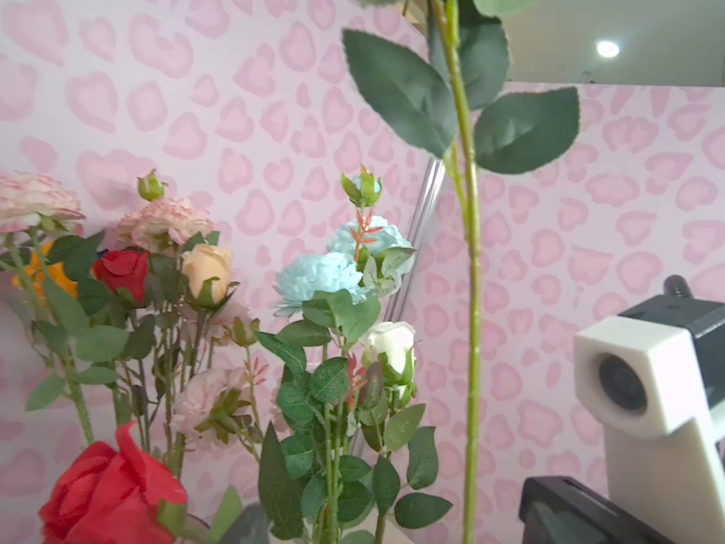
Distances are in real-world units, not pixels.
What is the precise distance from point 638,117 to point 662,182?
12.3 cm

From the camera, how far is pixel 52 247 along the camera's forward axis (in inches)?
15.93

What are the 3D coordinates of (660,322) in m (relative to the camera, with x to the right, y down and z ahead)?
(0.099, 0.016, 0.139)

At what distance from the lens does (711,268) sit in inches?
26.29

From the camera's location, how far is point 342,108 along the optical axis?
2.683ft

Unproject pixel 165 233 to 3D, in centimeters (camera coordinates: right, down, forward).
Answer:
(-20.4, -3.8, 47.8)

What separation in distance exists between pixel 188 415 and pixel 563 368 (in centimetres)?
66.2

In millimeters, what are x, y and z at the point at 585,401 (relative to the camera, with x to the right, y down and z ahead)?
(81, 44, 153)

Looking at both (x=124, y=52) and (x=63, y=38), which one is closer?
(x=63, y=38)

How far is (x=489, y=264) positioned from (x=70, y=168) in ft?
2.367

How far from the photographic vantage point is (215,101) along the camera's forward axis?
66.5 centimetres

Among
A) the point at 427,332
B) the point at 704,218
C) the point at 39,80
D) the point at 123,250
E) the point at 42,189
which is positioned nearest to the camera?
the point at 42,189

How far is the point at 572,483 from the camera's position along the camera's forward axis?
0.627 ft

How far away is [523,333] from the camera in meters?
0.853

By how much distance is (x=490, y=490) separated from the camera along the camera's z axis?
856mm

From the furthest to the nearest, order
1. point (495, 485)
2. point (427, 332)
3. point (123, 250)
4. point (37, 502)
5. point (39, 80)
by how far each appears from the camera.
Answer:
point (427, 332) → point (495, 485) → point (37, 502) → point (39, 80) → point (123, 250)

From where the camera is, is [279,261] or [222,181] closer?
[222,181]

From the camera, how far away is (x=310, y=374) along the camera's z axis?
1.173 feet

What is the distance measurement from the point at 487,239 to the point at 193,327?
0.642 m

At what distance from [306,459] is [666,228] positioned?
0.697 metres

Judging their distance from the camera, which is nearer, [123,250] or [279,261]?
[123,250]

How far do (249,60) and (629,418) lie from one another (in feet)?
2.274

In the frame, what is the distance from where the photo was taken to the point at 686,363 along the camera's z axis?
5.09 inches
